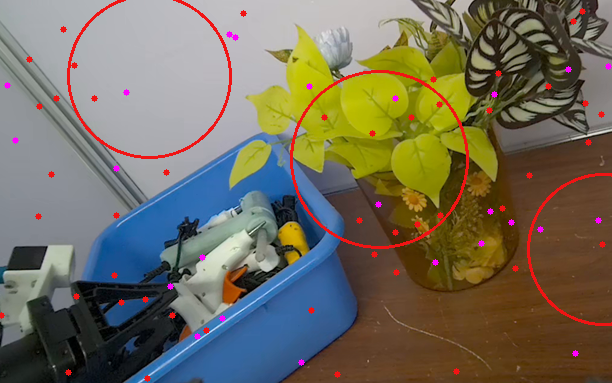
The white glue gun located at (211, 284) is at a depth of five hundred twenty-three millimetres.
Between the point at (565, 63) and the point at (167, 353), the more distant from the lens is the point at (167, 353).
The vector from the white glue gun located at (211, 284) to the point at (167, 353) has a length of one hundred forty-two millimetres.
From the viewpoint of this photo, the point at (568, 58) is two hundred thirty-one millimetres away.
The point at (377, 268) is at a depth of five hundred twenty-eight millimetres.
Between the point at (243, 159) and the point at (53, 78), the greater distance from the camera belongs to the point at (53, 78).
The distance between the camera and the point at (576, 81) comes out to two hundred forty-one millimetres.
